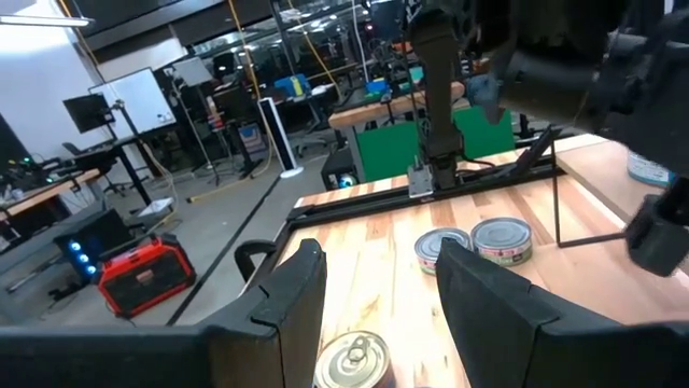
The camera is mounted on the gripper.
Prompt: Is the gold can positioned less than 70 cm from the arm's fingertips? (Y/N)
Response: Y

